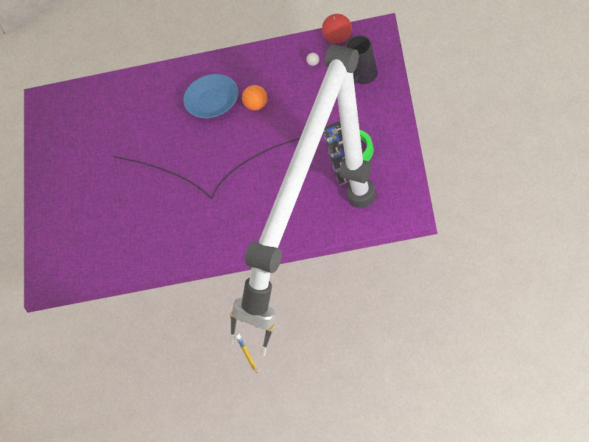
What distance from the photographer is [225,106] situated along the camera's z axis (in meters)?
3.887

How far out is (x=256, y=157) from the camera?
149.01 inches

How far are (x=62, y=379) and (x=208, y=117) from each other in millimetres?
1018

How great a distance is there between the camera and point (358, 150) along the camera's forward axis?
3.502 meters

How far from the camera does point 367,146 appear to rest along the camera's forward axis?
371.0cm

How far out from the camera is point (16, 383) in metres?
4.443

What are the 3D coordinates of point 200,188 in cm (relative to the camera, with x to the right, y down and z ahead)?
(-23.0, -8.0, 375.9)

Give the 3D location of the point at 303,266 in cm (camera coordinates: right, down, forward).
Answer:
(2.7, 13.2, 448.7)

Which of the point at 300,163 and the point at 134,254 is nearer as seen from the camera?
the point at 300,163

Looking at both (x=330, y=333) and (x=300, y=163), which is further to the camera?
(x=330, y=333)

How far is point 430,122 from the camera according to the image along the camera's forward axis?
4.698 meters

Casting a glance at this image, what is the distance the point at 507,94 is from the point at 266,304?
1789 millimetres

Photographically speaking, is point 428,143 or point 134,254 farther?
point 428,143

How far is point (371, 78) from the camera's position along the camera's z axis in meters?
3.842

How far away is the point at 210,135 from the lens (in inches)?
151.65

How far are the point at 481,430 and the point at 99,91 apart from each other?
1350 millimetres

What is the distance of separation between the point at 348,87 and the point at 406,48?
156.8cm

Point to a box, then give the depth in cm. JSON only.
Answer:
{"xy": [335, 148], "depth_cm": 357.3}
